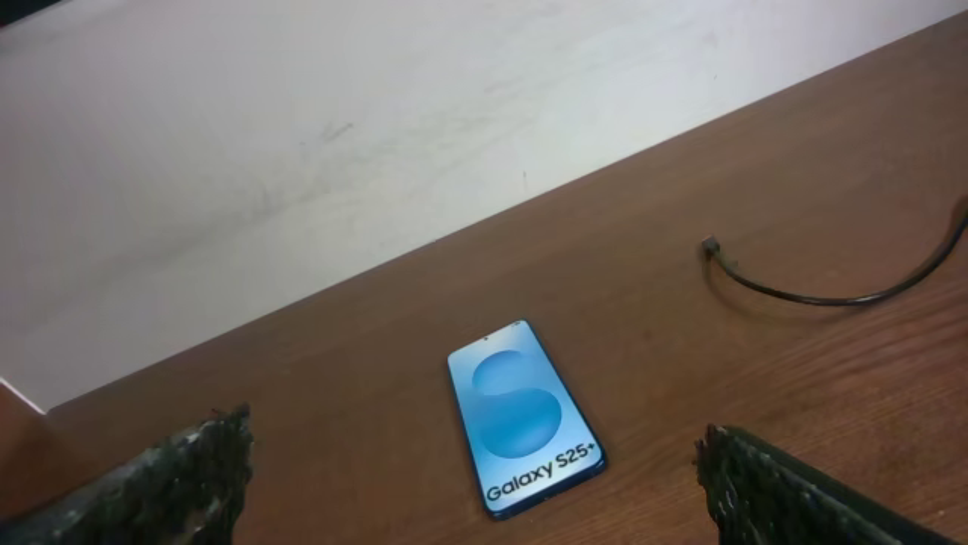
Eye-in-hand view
Prompt: In the real world, how wide is the phone seen at (x=533, y=441), in centimeters? No need to be exact. Return JSON.
Response: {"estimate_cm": 7}

